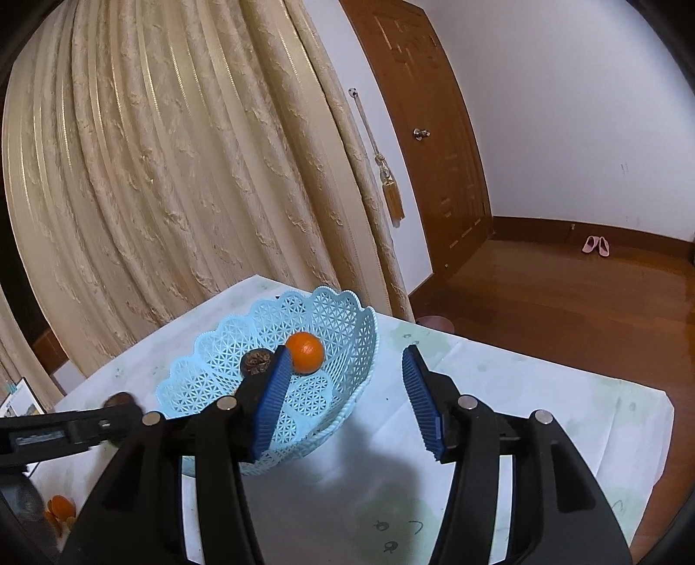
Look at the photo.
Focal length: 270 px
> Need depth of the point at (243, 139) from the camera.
688 millimeters
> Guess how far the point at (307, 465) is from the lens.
156 millimeters
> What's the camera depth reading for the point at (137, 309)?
623 millimeters
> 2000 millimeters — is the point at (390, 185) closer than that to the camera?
yes
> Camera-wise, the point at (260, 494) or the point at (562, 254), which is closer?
the point at (260, 494)
